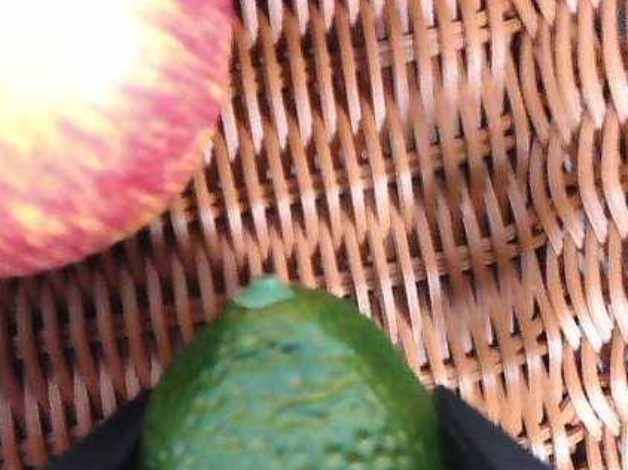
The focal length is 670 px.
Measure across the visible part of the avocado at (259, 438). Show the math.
Actual span ≈ 4.3 cm
Endpoints: (142, 438), (439, 438)
Span in the image = 439 - 142 = 297 px
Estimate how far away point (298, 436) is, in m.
0.085
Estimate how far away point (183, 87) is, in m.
0.087
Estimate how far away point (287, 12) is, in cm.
14.2
